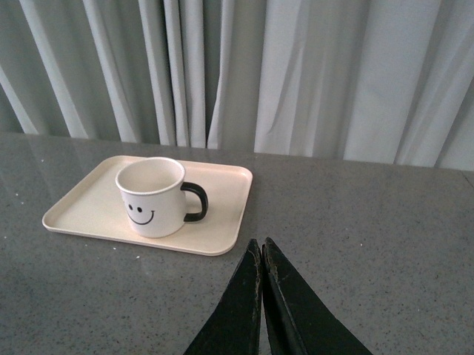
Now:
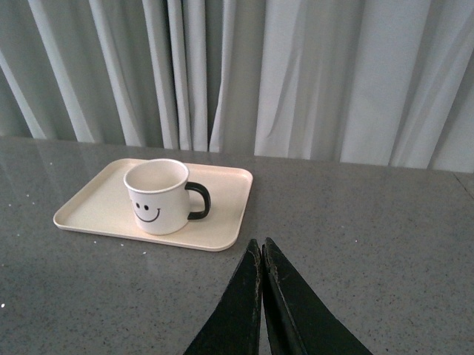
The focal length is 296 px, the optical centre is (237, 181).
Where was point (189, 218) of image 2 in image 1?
[186, 220]
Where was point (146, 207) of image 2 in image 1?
[139, 209]
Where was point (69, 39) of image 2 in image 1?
[60, 30]
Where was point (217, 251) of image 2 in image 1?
[215, 255]
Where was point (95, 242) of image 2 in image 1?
[86, 245]
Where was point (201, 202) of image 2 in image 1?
[198, 203]
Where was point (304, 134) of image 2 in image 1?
[306, 131]
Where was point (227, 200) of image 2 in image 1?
[225, 200]
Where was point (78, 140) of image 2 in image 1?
[72, 136]
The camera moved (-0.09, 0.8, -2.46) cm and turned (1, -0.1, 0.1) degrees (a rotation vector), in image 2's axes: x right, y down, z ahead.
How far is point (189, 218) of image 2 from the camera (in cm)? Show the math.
In image 1: (186, 220)
Lens distortion: small
Corrected for the turn = (186, 220) rotated by (-1, 0.1, -0.1) degrees = (186, 225)
Disparity in y = 225 − 218 = 7 px, too small to triangulate
Estimated depth ≈ 46.8 cm
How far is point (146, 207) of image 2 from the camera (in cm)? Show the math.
In image 1: (139, 209)
Lens distortion: small
Corrected for the turn = (139, 209) rotated by (-1, 0.1, -0.1) degrees = (139, 214)
Disparity in x = 139 − 146 = -7 px, too small to triangulate
Estimated depth ≈ 41.8 cm
